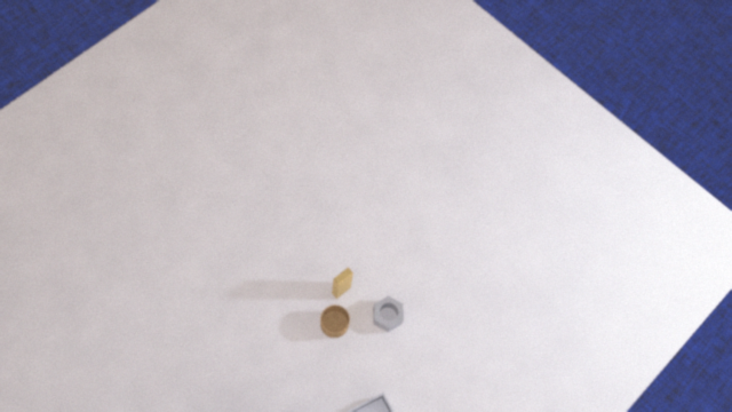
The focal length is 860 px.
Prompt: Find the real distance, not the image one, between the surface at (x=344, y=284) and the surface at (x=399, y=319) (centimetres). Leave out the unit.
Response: 8.6

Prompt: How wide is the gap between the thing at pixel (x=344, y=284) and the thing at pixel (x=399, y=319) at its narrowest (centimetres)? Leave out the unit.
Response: 4.1

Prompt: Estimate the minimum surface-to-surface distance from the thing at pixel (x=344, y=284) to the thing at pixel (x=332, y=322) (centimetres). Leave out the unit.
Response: 1.6

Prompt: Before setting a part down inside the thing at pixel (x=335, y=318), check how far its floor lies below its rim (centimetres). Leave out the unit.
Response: 2.2

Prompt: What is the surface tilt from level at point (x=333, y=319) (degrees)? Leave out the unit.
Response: 0

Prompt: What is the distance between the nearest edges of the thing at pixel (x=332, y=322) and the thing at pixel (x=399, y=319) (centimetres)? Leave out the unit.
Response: 3.3

